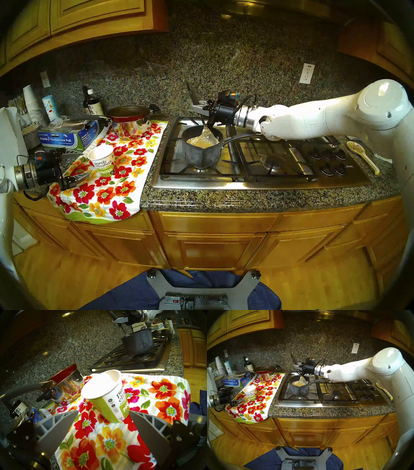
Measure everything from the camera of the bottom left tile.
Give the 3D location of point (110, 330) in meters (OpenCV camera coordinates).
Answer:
(0.076, -0.652, 0.779)

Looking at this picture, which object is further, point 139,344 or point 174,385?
point 139,344

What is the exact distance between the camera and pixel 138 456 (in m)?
0.103

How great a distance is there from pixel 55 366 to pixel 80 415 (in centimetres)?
43.7

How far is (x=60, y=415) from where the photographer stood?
84 millimetres

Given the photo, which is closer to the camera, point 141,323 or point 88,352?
point 88,352

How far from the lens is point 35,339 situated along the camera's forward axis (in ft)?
1.282

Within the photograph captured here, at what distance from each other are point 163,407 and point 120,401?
0.301 feet

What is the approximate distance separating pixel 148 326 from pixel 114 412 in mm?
1410

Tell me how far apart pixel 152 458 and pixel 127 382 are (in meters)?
0.225

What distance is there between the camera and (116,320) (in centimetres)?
32.2

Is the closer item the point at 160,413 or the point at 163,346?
the point at 160,413

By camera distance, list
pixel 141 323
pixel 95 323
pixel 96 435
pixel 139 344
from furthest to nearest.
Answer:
pixel 141 323, pixel 95 323, pixel 139 344, pixel 96 435

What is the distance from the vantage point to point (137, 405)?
7.19 inches

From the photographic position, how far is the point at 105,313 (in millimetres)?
709

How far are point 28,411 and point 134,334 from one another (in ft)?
1.628

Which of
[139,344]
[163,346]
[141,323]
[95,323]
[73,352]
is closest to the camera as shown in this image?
[139,344]

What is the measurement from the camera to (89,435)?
172 millimetres

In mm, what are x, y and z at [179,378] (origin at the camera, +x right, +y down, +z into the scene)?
(205, -31, 179)

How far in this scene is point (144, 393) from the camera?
20.0cm

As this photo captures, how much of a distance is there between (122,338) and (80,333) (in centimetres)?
42.7

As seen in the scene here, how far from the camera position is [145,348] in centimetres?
30.6

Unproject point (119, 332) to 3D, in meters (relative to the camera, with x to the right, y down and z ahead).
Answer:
(0.190, -0.701, 0.873)
